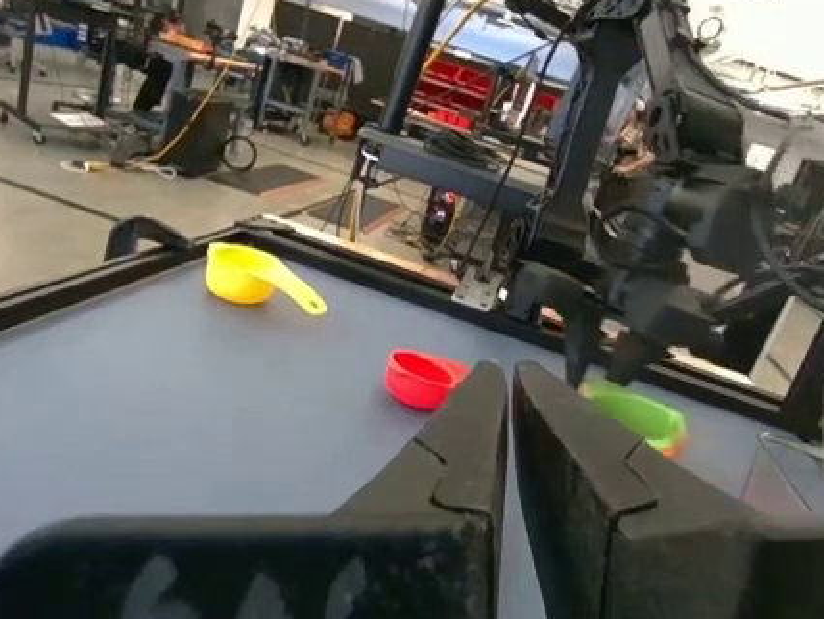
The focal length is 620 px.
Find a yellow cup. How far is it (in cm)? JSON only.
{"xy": [248, 273], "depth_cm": 60.8}
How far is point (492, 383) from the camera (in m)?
0.09
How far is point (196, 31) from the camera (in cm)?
477.3
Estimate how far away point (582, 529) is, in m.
0.07
